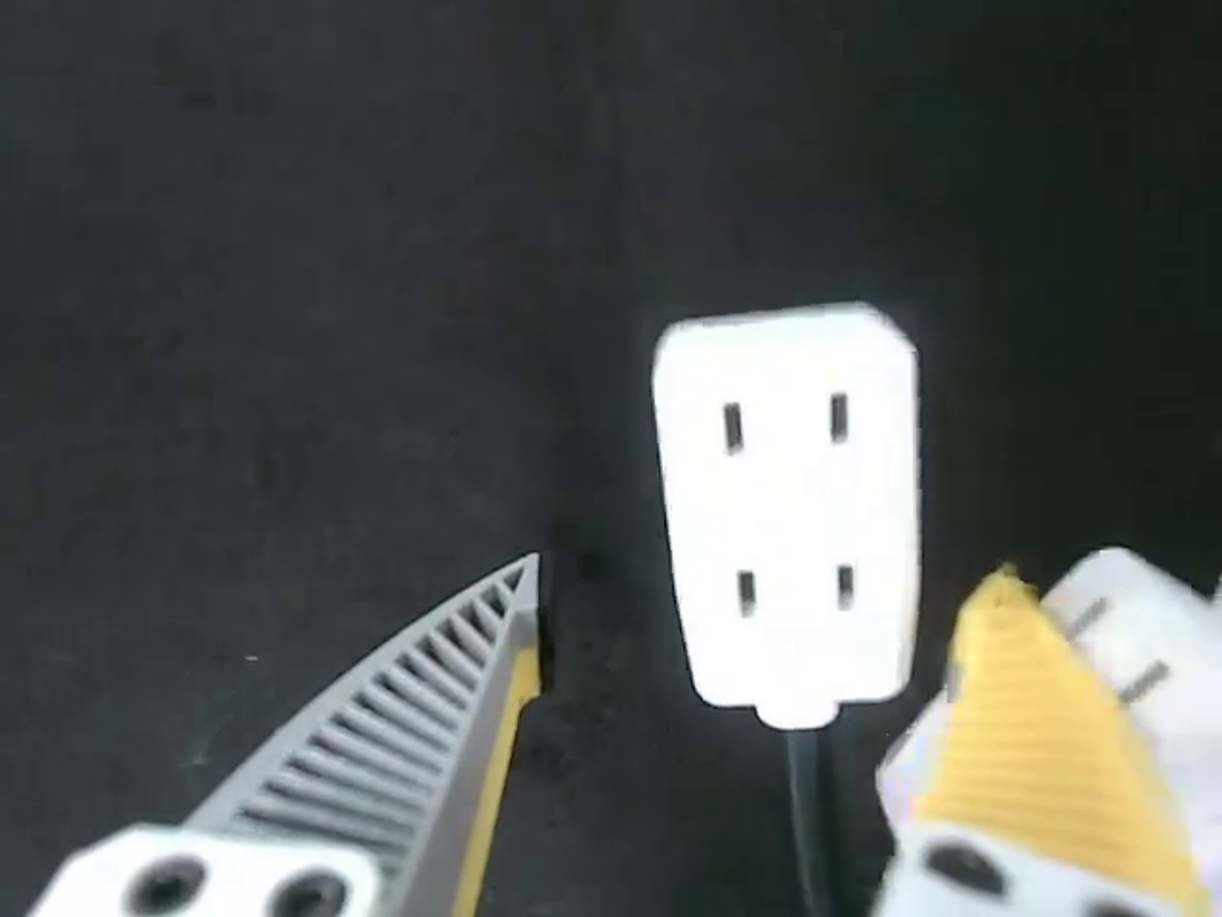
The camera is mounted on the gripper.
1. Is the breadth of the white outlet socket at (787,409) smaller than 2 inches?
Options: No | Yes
Yes
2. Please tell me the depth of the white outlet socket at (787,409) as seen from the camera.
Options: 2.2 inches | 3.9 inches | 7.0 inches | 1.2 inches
3.9 inches
